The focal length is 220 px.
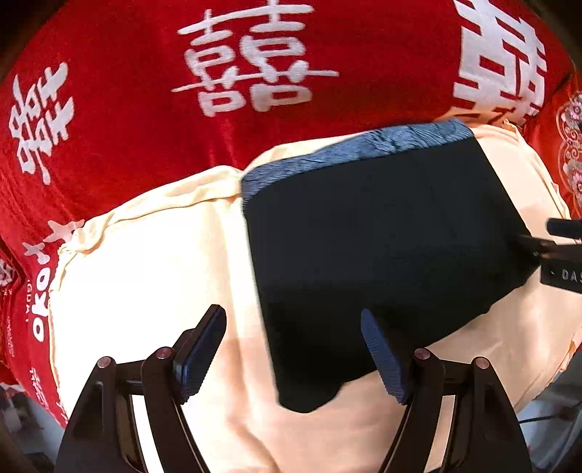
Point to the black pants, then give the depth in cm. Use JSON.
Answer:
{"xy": [382, 255], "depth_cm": 15.2}

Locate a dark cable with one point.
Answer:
[542,418]

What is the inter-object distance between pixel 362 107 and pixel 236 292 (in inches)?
10.79

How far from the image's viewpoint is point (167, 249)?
266 millimetres

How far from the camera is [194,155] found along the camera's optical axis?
0.260 metres

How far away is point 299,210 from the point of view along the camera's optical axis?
175mm

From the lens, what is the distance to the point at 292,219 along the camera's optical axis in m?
0.174

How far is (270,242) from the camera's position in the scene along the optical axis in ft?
0.573

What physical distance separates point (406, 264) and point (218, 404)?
9.31 inches

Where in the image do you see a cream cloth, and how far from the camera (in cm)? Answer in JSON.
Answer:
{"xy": [153, 291], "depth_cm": 24.5}

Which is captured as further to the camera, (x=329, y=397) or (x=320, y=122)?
(x=320, y=122)

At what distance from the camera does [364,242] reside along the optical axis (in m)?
0.158

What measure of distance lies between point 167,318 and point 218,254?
0.104 m

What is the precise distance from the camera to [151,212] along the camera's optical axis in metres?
0.281

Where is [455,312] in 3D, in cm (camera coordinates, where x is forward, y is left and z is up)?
(13.1, -12.1, -4.7)

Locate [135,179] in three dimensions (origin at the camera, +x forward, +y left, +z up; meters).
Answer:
(0.257, 0.228, 0.100)

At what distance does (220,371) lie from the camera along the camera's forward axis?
214 millimetres

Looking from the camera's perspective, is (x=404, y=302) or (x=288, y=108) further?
(x=288, y=108)

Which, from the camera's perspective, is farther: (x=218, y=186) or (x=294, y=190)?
(x=218, y=186)

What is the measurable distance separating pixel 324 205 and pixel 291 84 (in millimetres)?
147
